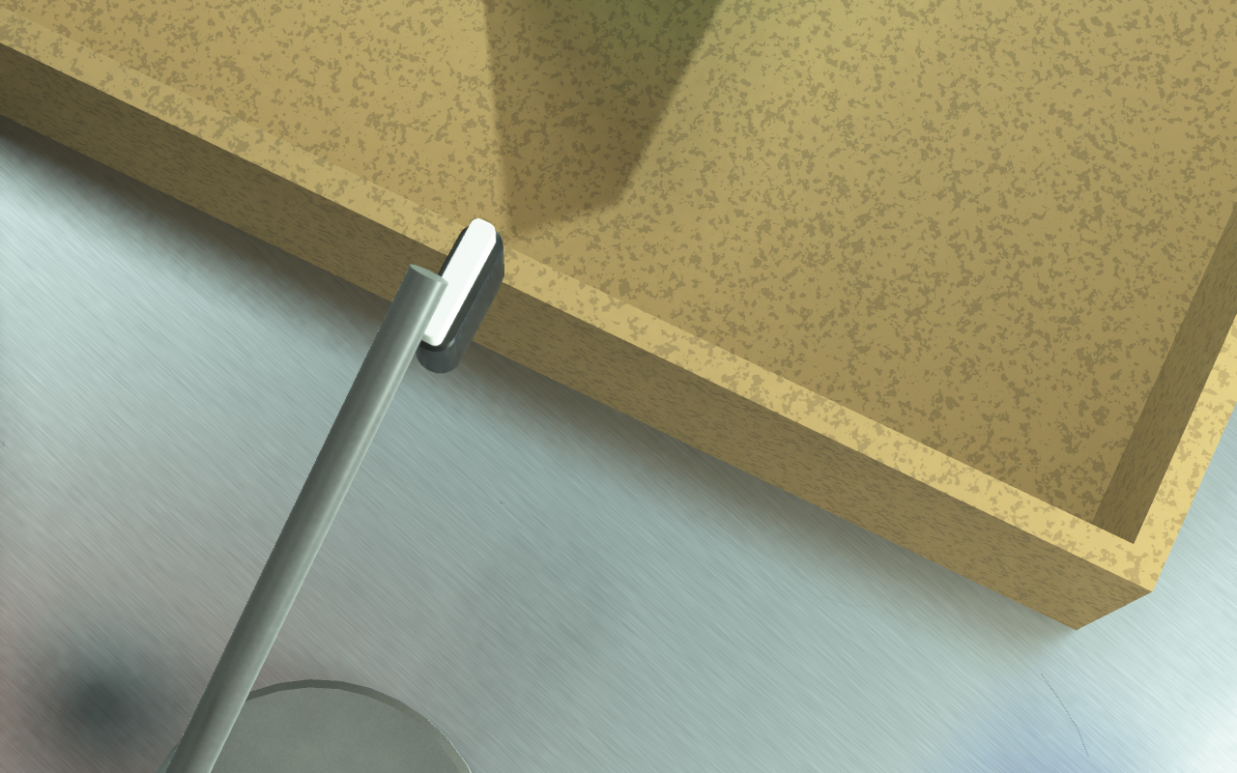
camera-nearest of the plug at pixel (x=463, y=296) and the point at (x=922, y=461) ... the plug at pixel (x=463, y=296)
straight-line distance the plug at pixel (x=463, y=296) to the point at (x=922, y=461) ... 0.241 m
camera-to-point at (x=62, y=520) distance ... 0.828 m
the point at (x=880, y=384) depth from viewpoint ... 0.835 m
camera depth of the point at (x=1217, y=418) ... 0.713 m
